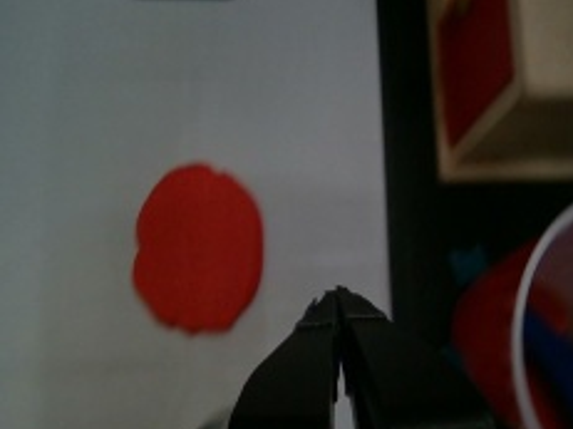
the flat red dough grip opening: 7.9 cm
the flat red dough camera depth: 24.7 cm
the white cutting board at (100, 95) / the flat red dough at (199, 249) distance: 10.6 cm
